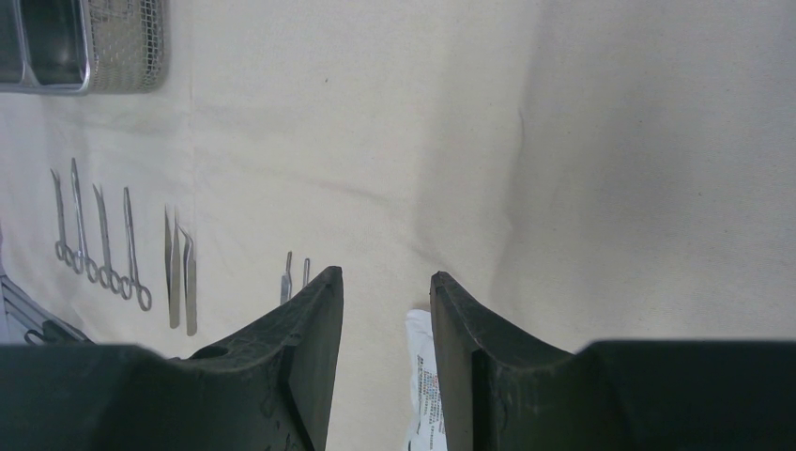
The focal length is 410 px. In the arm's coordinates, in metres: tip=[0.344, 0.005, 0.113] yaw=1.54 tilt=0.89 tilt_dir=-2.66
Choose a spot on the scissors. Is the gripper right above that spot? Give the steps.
Scissors: at (130, 282)
Going straight down, the gripper lands at: (477, 242)
Offset right in the image ~ -0.426 m
Offset up in the image ~ -0.084 m
Image right, in the arm's axes = (cos(yaw), sin(yaw)) = (cos(1.54), sin(1.54)) = (0.031, 1.000)
Image up, in the arm's axes = (-sin(yaw), cos(yaw)) = (-1.000, 0.031)
Move = offset right * image right + offset up * image up = -0.426 * (0.031, 1.000) + (-0.084) * (-1.000, 0.031) = (0.071, -0.429) m
Target = tip + move = (0.344, 0.005) + (0.071, -0.429) = (0.415, -0.424) m
Length of the move = sqrt(0.071**2 + (-0.429)**2) = 0.435 m
Lined up (within 0.02 m)? 0.435 >= 0.02, so no
